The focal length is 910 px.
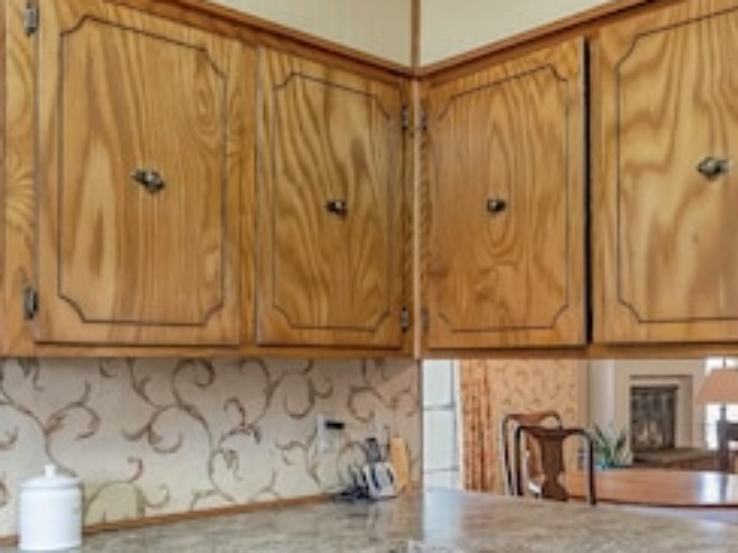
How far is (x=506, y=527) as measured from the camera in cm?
211

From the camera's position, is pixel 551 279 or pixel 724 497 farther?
pixel 724 497

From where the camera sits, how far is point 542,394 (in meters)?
7.20

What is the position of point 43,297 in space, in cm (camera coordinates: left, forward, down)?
(64, 187, 5)

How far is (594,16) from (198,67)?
3.02 feet

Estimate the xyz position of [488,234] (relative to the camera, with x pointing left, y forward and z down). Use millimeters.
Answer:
(-317, 2376, -101)

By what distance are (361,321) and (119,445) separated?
2.23 feet

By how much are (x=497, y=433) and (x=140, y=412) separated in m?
4.52

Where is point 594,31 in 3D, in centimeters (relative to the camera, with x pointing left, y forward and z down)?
(-54, 219, -56)

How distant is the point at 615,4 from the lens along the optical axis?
6.96 feet

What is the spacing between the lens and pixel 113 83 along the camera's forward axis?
2.02 meters

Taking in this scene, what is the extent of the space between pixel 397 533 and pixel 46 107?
3.85ft

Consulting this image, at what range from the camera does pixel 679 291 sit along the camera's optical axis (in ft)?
6.45

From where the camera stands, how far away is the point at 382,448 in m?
2.76

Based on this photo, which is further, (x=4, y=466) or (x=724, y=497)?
(x=724, y=497)

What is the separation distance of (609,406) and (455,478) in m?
2.67

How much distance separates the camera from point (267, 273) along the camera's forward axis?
2224 millimetres

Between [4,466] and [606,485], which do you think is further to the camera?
[606,485]

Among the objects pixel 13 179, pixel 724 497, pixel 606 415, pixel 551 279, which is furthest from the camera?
pixel 606 415

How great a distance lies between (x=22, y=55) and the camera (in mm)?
1911

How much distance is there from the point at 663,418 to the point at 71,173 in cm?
737

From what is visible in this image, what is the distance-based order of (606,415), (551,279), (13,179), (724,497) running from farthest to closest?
(606,415), (724,497), (551,279), (13,179)
